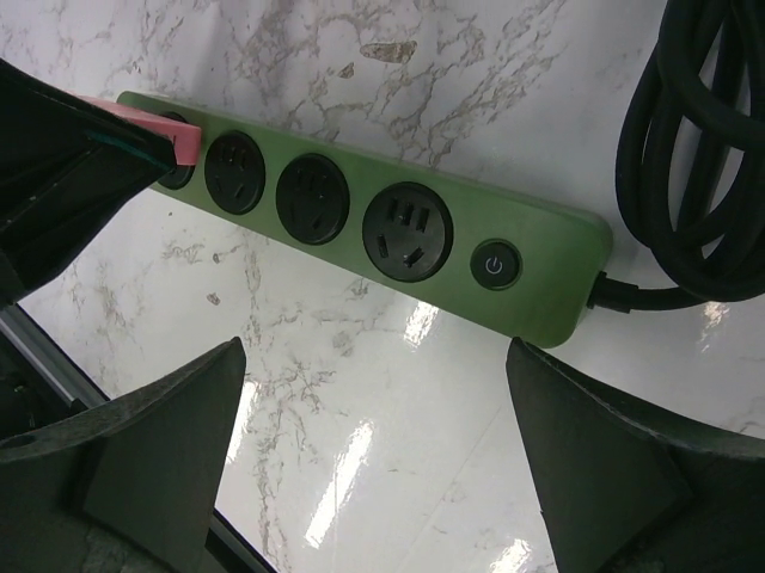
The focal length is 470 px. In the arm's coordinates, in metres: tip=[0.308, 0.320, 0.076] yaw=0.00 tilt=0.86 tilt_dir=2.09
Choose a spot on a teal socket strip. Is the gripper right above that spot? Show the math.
Teal socket strip: at (556, 247)
Where the gripper would land: (446, 316)
Error right in the image ≈ 0.048 m
Error up in the image ≈ 0.032 m
Image right, in the arm's axes = (cos(yaw), sin(yaw)) = (cos(0.00), sin(0.00)) = (1.000, 0.000)
Image up, in the arm's axes = (-sin(yaw), cos(yaw)) = (0.000, 1.000)
Move = error right × image right + error up × image up = 0.048 × (1.000, 0.000) + 0.032 × (0.000, 1.000) = (0.048, 0.032) m
New position = tip + move = (0.308, 0.320) + (0.048, 0.032) = (0.356, 0.352) m
Length of the move = √(0.048² + 0.032²) = 0.058 m
Lined up (within 0.02 m)? 0.058 ≥ 0.02, so no
